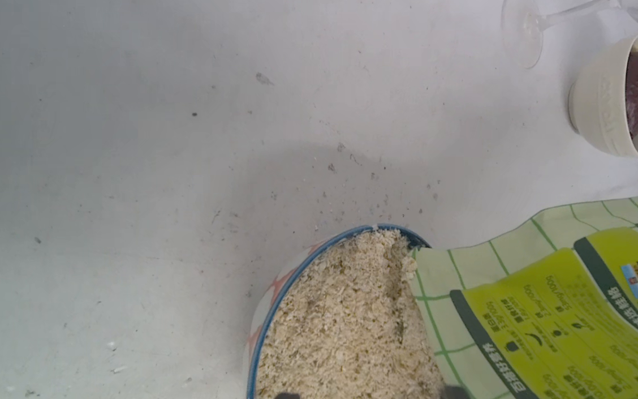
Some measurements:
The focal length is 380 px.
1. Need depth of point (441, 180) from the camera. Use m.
Its depth is about 0.281 m.
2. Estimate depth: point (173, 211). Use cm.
Maybe 17.8 cm.
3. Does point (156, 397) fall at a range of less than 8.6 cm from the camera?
No
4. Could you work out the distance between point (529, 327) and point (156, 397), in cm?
Estimated: 16.1 cm.
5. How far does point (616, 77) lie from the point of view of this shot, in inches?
12.5 in or so.
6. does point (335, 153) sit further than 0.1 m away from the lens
Yes
